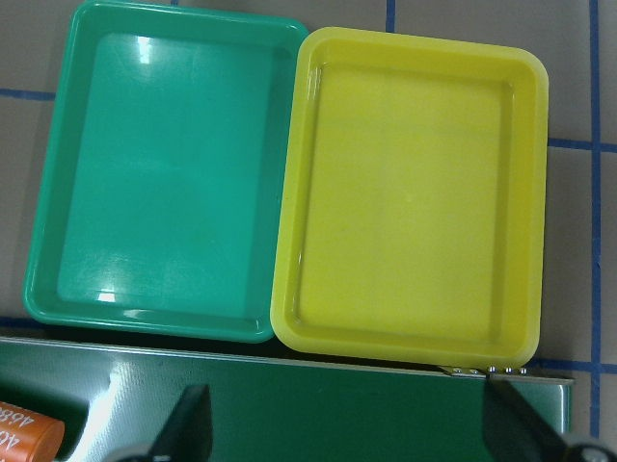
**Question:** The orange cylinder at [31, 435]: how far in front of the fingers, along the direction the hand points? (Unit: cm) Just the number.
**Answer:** 17.3

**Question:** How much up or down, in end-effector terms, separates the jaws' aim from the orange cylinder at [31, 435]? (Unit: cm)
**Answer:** 12.2 down

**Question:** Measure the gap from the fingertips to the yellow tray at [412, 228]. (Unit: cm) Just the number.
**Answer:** 32.8

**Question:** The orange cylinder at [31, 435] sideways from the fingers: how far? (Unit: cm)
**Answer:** 23.0 to the left

